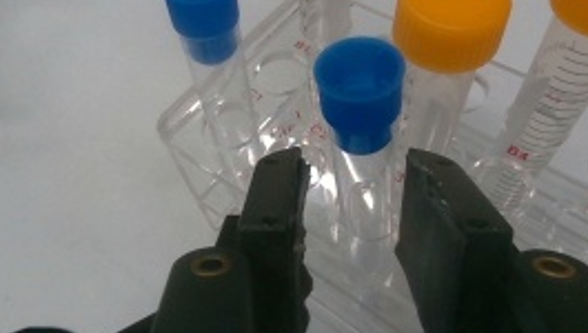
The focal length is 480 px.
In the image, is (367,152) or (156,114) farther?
(156,114)

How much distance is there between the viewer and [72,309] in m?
0.190

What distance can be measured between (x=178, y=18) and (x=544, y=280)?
3.40 inches

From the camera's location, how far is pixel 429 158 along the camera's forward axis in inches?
3.67

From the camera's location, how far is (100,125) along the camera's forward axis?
238mm

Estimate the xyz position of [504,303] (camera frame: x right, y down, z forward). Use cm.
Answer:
(3.2, 2.1, 7.3)

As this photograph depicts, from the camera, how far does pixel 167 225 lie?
0.206 m

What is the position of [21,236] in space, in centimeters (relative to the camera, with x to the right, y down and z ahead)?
(-11.7, 3.0, 20.9)

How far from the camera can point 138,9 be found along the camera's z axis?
0.925 feet

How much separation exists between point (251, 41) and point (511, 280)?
0.112 metres

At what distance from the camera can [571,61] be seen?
103 mm

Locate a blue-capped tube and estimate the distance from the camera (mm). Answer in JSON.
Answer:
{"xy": [356, 136], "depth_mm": 74}

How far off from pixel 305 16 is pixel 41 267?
0.486ft

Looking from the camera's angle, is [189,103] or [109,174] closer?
[189,103]

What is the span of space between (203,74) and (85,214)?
122 mm

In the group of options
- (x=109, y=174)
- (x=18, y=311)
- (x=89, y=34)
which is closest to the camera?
(x=18, y=311)

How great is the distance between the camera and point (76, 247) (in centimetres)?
20.4

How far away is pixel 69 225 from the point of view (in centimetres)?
21.0
